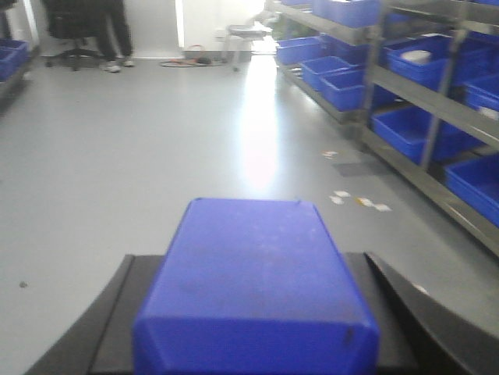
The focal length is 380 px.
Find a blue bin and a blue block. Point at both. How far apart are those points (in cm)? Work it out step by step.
Blue bin: pixel (472, 179), depth ≈ 178.0 cm
Blue block: pixel (253, 293), depth ≈ 7.6 cm
Difference across the image ≈ 102.2 cm
Depth difference = 178.0 − 7.6 = 170.4 cm
Distance = √(difference across the image² + depth difference²) = √(102.2² + 170.4²) = 198.7 cm
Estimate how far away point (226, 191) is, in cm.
205.5
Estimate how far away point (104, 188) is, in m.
2.02
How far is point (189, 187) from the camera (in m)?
2.07
